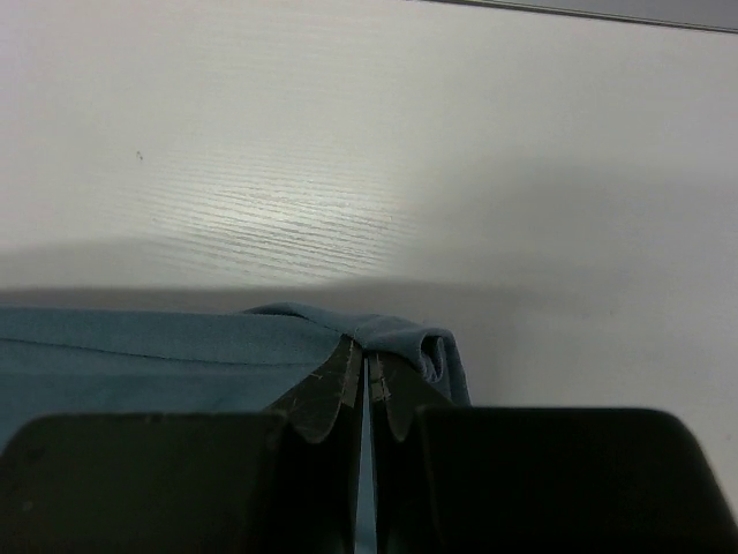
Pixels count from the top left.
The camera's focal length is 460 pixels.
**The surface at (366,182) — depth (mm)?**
231 mm

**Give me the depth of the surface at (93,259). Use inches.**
9.8 in

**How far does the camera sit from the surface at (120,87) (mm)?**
239 mm

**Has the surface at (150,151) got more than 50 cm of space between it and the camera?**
No

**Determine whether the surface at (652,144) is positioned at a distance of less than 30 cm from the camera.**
Yes

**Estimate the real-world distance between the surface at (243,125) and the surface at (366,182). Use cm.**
7.0 cm

